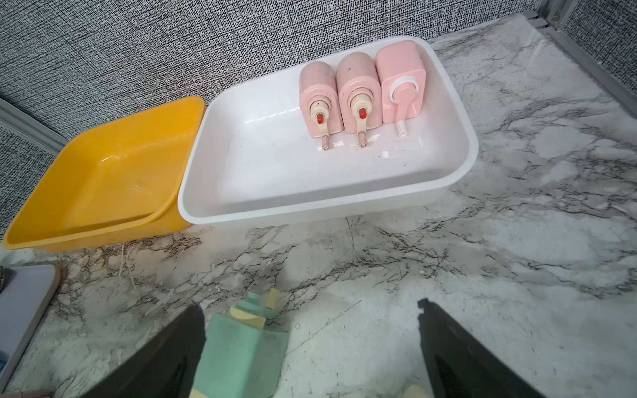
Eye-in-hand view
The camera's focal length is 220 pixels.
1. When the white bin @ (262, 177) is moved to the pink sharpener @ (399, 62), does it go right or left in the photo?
right
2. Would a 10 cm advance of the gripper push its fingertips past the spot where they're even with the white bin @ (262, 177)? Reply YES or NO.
NO
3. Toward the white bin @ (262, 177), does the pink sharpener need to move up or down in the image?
down
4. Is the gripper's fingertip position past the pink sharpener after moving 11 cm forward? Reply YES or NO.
NO
